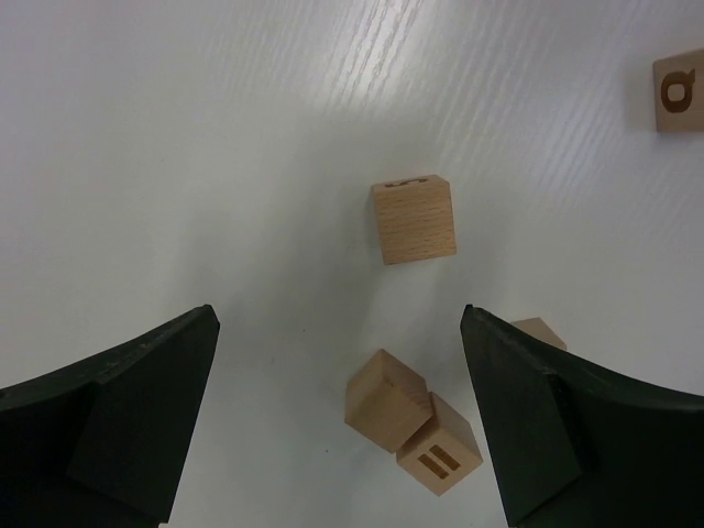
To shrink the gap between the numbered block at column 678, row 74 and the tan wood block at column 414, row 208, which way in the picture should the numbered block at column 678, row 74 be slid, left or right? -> Left.
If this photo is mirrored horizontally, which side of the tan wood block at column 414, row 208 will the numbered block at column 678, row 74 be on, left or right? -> Left.
